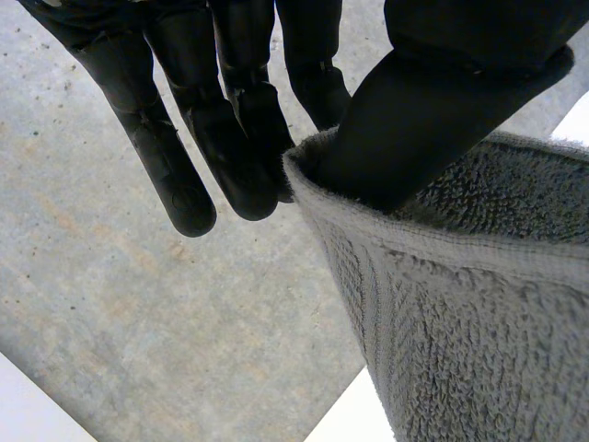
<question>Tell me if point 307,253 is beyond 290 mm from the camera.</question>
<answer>Yes.</answer>
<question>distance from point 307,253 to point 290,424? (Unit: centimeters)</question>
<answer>31.7 cm.</answer>
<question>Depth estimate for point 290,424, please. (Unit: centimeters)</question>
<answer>66.4 cm.</answer>
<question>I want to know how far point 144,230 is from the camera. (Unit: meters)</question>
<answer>0.664 m.</answer>
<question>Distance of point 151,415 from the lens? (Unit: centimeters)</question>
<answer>63.3 cm.</answer>
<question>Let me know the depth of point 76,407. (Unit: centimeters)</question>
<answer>61.7 cm.</answer>
